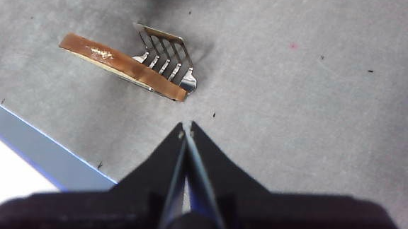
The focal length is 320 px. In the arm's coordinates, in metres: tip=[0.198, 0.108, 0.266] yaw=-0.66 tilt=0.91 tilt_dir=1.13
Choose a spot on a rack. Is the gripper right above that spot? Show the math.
Rack: at (168, 59)
Where the gripper would land: (247, 210)
Offset right in the picture ≈ -0.093 m
Offset up in the picture ≈ 0.195 m
Picture right, in the arm's axes = (cos(yaw), sin(yaw)) = (cos(-0.66), sin(-0.66)) = (0.790, -0.613)
Picture up, in the arm's axes = (-sin(yaw), cos(yaw)) = (0.613, 0.790)
Move = offset right * picture right + offset up * picture up = -0.093 * (0.790, -0.613) + 0.195 * (0.613, 0.790) = (0.046, 0.211) m
Goal = tip + move = (0.198, 0.108) + (0.046, 0.211) = (0.244, 0.319) m
Length of the move = sqrt(0.046^2 + 0.211^2) = 0.216 m
Lined up (within 0.02 m)? 0.216 >= 0.02, so no
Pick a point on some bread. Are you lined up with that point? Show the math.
Bread: at (119, 63)
Where the gripper would land: (247, 210)
Offset right in the picture ≈ -0.099 m
Offset up in the picture ≈ 0.118 m
Picture right, in the arm's axes = (cos(yaw), sin(yaw)) = (cos(-0.66), sin(-0.66)) = (0.790, -0.613)
Picture up, in the arm's axes = (-sin(yaw), cos(yaw)) = (0.613, 0.790)
Move = offset right * picture right + offset up * picture up = -0.099 * (0.790, -0.613) + 0.118 * (0.613, 0.790) = (-0.006, 0.154) m
Goal = tip + move = (0.198, 0.108) + (-0.006, 0.154) = (0.192, 0.262) m
Length of the move = sqrt((-0.006)^2 + 0.154^2) = 0.154 m
Lined up (within 0.02 m)? 0.154 >= 0.02, so no
